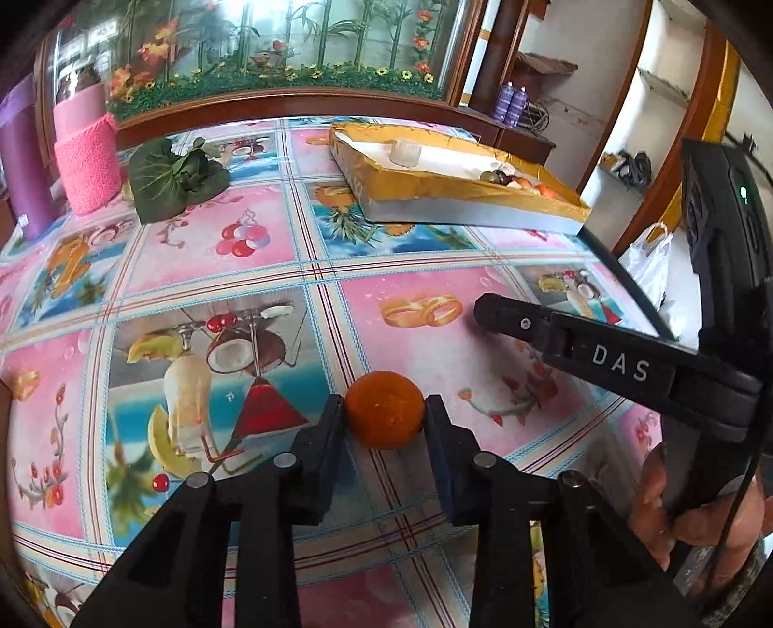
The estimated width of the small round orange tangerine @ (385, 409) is 31 mm.
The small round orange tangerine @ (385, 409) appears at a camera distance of 108 mm.
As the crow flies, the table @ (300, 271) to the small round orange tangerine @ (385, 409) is 110 mm.
